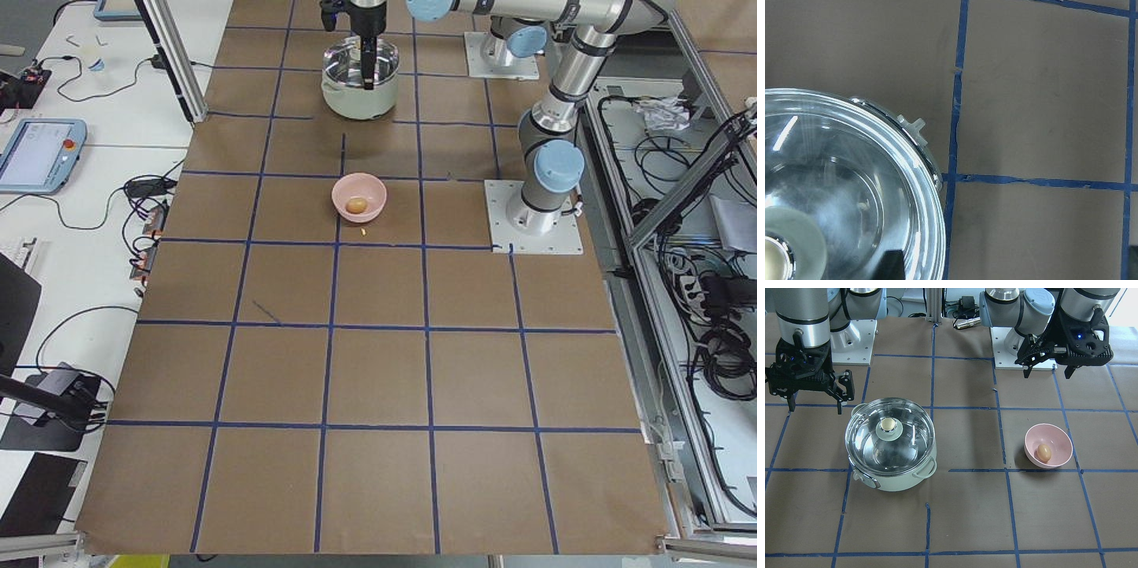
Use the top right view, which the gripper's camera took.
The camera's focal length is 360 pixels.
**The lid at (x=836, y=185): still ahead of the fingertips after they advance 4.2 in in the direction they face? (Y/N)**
Y.

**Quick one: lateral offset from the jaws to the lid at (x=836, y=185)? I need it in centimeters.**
Left: 16.8 cm.

